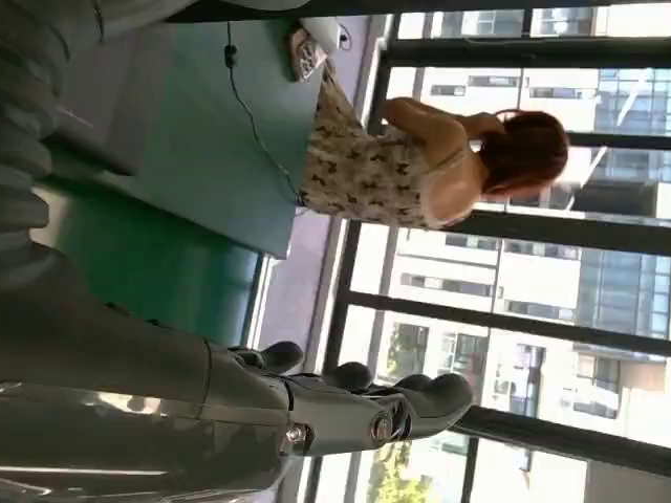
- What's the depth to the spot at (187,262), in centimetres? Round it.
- 57 cm.
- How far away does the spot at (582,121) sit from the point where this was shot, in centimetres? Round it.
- 241 cm.
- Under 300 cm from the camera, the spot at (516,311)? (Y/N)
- Y.
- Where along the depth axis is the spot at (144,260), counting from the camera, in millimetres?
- 497 mm.
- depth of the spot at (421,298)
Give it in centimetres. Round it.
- 254 cm.
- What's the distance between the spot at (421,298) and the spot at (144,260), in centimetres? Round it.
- 217 cm.
